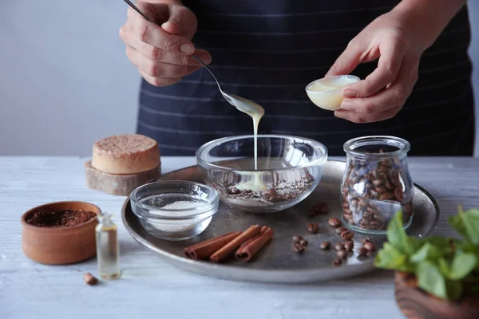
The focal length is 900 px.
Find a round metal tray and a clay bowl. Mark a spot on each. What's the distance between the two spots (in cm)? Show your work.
Round metal tray: pixel (284, 230), depth ≈ 98.1 cm
Clay bowl: pixel (60, 236), depth ≈ 90.8 cm
Offset in the image plane ≈ 23.1 cm
Depth offset = 98.1 - 90.8 = 7.3 cm
Distance = √(offset in the image plane² + depth offset²) = √(23.1² + 7.3²) = 24.2 cm
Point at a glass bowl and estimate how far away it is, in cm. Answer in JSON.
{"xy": [271, 171], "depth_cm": 98.1}
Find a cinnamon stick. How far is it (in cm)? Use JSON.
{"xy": [209, 246], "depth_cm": 91.0}
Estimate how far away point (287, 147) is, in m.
1.140
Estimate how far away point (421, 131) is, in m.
1.365
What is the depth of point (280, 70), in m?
1.297
